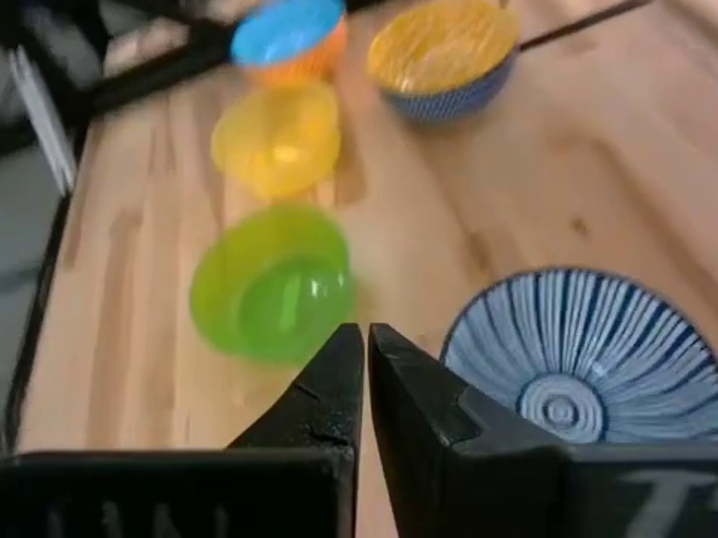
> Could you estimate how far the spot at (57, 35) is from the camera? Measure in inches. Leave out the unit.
21.4
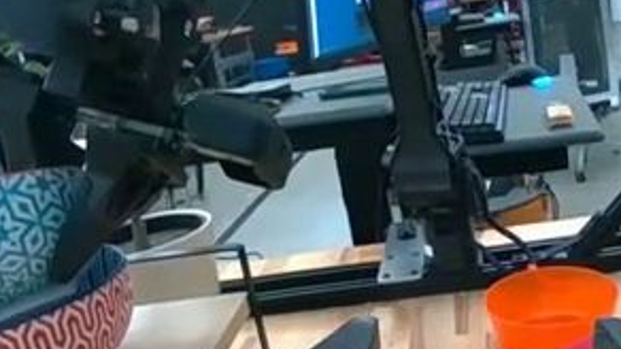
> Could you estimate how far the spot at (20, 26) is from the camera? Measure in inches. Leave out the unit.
11.6
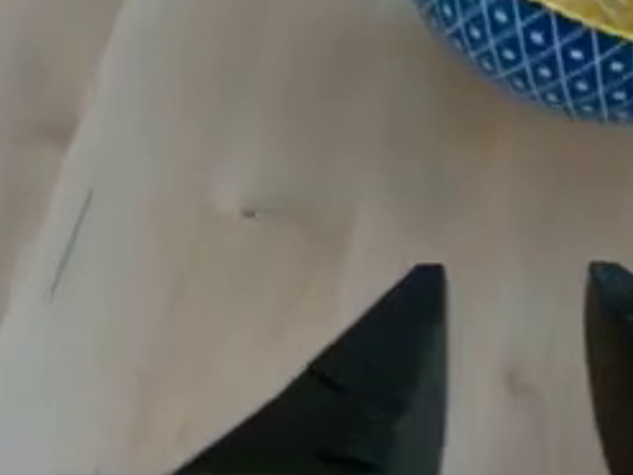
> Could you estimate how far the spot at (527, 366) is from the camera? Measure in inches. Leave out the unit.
9.0
